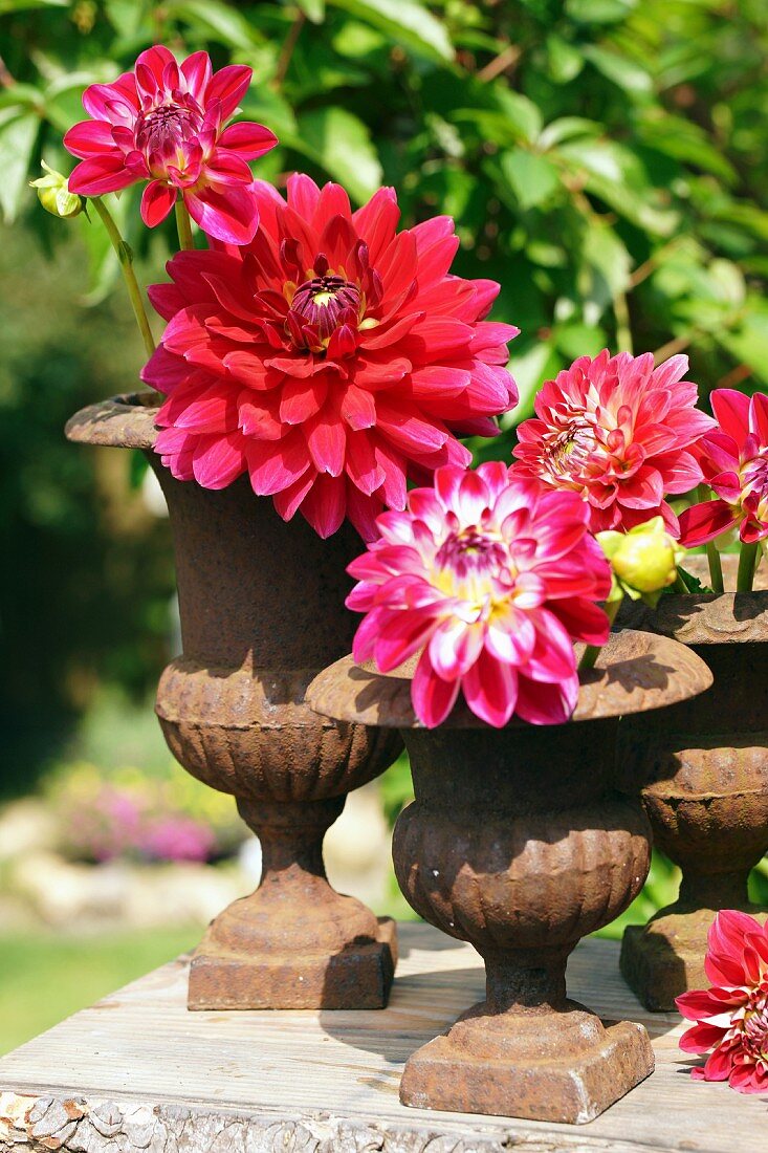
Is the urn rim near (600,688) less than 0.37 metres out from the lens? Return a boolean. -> False
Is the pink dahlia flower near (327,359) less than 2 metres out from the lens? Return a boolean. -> True
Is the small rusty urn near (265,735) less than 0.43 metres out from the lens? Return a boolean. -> False
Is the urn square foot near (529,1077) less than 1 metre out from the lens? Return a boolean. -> True
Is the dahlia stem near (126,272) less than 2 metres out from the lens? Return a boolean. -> True
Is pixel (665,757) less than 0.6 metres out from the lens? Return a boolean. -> False
